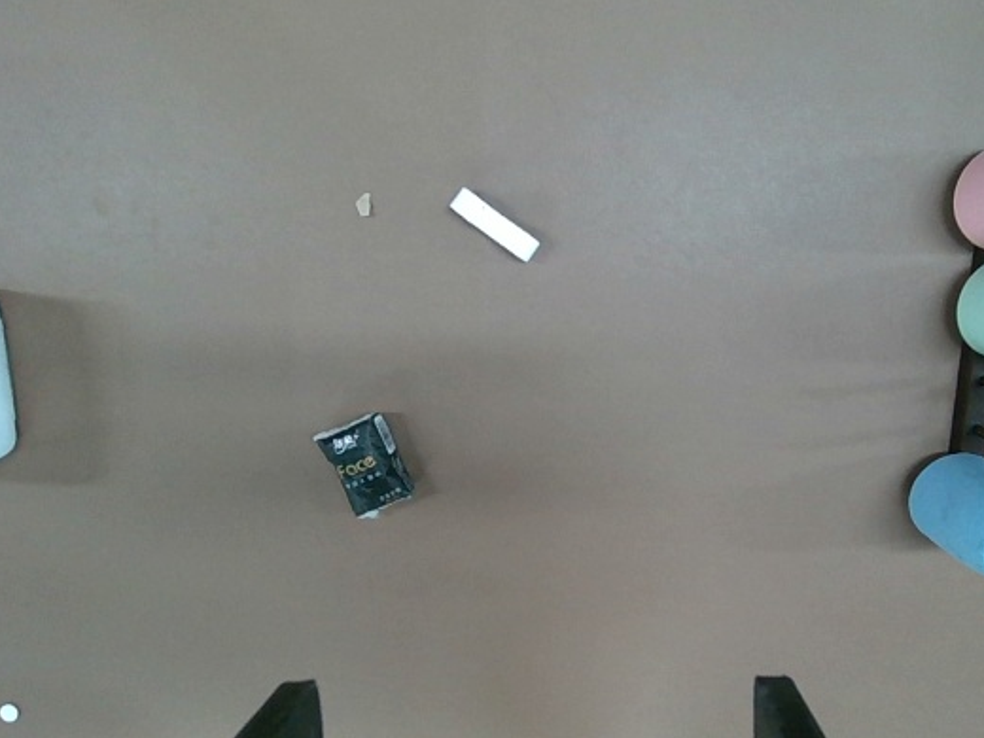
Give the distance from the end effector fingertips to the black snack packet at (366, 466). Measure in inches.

17.5

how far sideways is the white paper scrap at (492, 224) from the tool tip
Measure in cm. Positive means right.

-5.7

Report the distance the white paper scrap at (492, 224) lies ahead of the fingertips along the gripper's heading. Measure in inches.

16.1

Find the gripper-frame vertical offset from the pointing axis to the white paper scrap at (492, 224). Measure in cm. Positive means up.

16.3

